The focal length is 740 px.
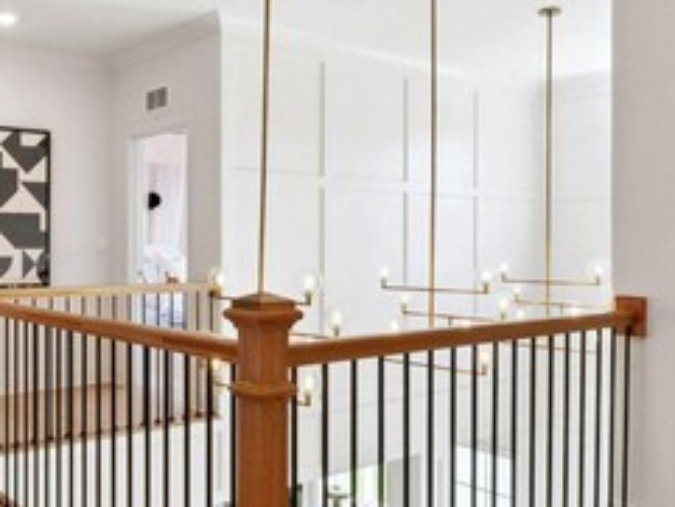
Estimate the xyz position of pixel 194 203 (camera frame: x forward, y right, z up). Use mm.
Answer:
(5153, -1035, 357)

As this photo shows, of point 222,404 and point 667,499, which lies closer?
point 667,499

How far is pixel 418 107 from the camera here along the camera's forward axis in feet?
21.3

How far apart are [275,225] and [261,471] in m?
3.55

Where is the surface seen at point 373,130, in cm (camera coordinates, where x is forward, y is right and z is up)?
(608, 22, 97)

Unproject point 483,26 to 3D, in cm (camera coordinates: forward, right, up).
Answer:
(564, 95, 161)

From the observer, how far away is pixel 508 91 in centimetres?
755

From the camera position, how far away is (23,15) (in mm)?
4628

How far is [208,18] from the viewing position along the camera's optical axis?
4.95 metres

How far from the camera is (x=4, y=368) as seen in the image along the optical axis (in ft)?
10.6

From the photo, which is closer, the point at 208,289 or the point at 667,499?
the point at 667,499

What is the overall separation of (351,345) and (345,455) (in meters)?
4.10

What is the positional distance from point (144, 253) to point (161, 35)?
174 centimetres

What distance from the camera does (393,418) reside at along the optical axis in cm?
658

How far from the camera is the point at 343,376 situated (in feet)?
19.1

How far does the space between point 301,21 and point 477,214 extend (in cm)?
273

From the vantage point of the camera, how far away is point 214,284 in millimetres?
4819

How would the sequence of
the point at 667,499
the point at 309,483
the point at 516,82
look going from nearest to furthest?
the point at 667,499 → the point at 309,483 → the point at 516,82

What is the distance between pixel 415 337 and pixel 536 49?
15.4 feet

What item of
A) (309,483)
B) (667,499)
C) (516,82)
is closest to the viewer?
(667,499)

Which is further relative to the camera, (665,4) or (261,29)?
(261,29)

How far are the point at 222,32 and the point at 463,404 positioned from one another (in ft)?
12.9

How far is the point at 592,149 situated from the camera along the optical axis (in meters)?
7.47
